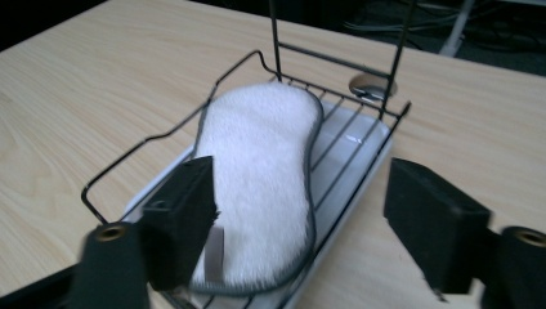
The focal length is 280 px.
Where in the image can you see an unlabelled white sponge?
(260, 174)

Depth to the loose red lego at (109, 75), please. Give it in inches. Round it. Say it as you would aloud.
not visible

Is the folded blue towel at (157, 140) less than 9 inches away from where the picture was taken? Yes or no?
folded blue towel not visible

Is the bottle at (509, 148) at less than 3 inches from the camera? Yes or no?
bottle not found

